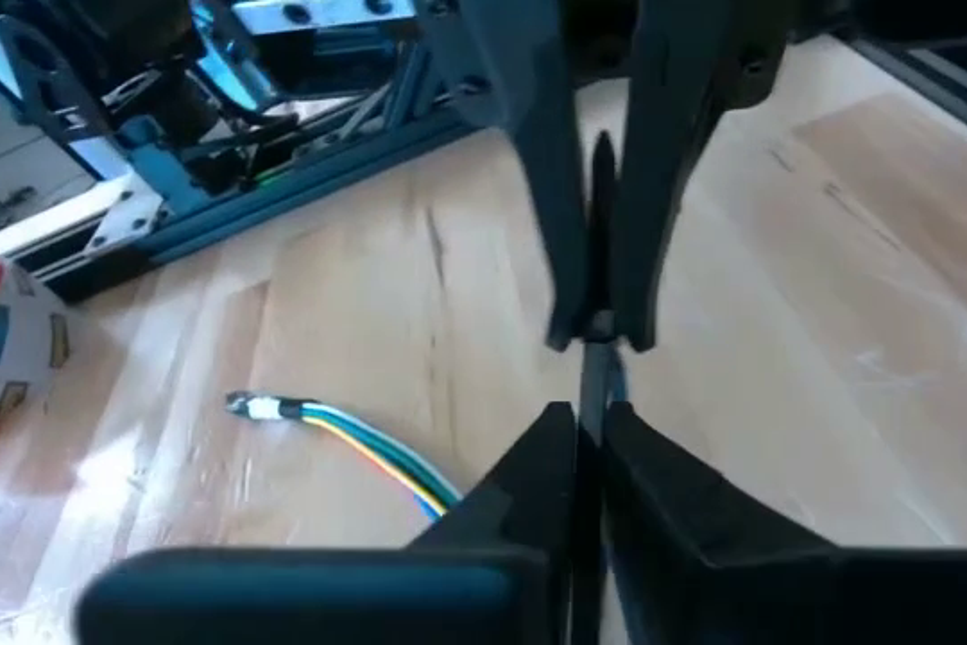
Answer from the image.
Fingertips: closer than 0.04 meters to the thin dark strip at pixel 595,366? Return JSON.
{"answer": true}

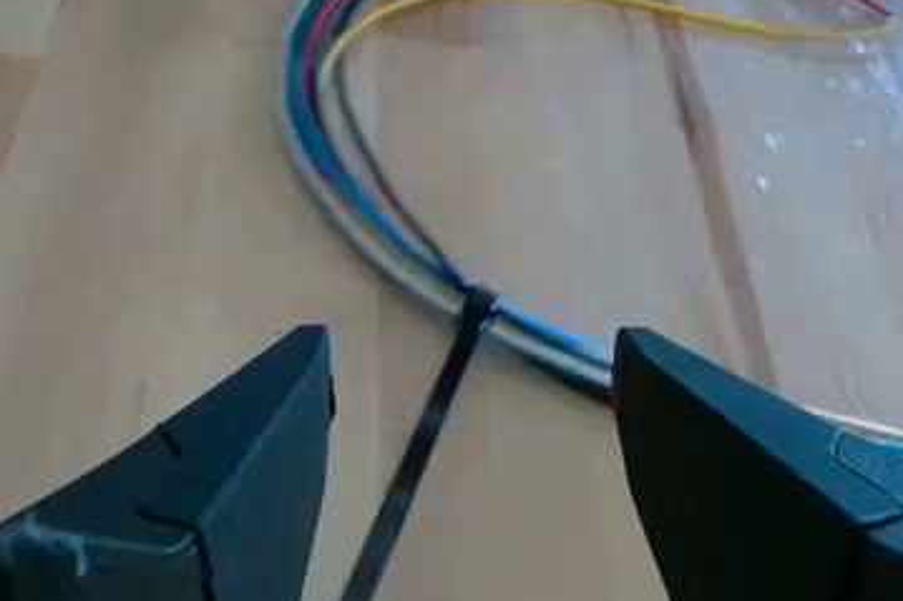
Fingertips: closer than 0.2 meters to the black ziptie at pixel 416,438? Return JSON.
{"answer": true}

